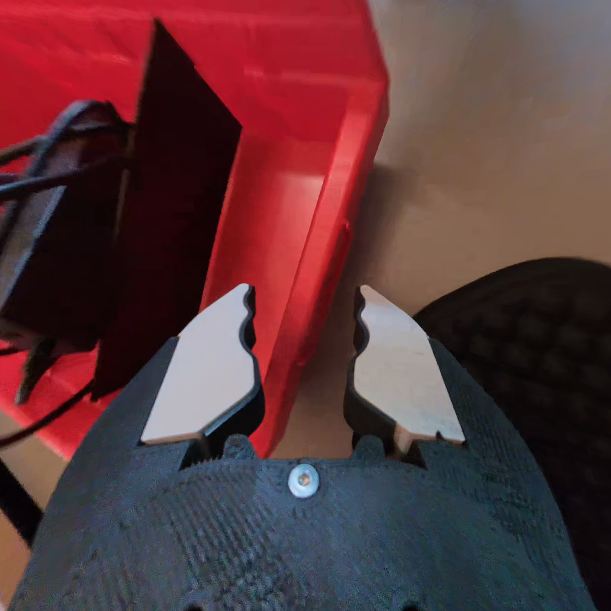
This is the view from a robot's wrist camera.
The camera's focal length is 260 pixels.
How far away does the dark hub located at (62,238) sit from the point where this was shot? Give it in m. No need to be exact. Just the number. 0.11
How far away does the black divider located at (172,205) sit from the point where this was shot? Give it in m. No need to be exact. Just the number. 0.15
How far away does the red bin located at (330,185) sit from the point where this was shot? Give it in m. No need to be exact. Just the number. 0.12
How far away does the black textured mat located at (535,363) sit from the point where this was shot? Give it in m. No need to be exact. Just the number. 0.13
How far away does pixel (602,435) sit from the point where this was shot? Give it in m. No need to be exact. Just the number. 0.12
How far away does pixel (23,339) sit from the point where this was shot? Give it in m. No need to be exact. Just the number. 0.11
